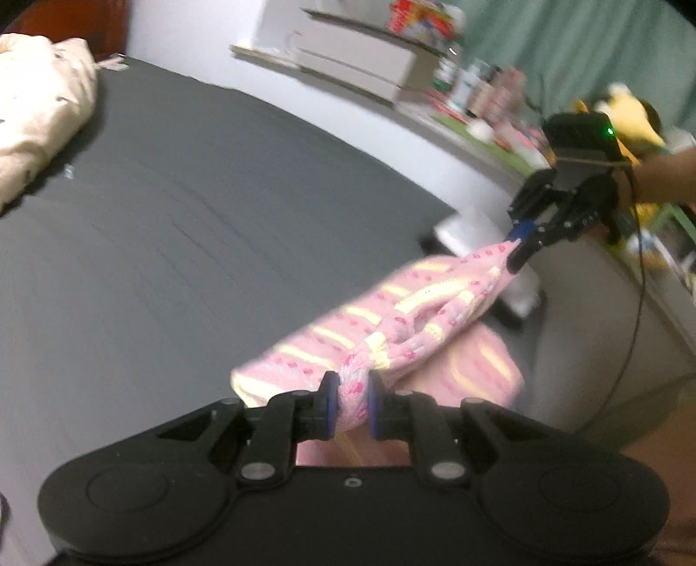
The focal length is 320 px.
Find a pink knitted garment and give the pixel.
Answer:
(404, 317)

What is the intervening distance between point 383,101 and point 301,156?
20.4 centimetres

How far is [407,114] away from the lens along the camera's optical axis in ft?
1.86

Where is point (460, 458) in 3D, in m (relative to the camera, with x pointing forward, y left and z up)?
(0.062, -0.023, -0.035)

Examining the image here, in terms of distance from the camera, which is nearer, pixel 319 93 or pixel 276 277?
pixel 276 277

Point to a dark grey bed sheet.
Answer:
[182,243]

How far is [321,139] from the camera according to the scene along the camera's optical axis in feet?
2.26

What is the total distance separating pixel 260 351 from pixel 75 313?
0.21m

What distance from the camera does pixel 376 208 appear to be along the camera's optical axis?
544 mm

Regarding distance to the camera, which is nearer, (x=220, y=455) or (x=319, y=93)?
(x=220, y=455)

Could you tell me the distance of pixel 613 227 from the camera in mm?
269

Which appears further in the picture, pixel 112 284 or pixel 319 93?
pixel 319 93

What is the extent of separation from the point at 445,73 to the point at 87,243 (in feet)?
3.08

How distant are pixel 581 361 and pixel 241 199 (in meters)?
0.64

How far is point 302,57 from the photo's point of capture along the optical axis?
0.57 meters

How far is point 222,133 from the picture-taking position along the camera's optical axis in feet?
1.91

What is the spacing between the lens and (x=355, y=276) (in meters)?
0.41

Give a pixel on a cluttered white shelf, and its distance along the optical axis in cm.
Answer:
(457, 100), 79.4 cm

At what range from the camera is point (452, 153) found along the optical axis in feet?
1.92

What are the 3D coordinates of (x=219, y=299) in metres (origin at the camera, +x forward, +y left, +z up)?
(0.326, 0.144, -0.002)
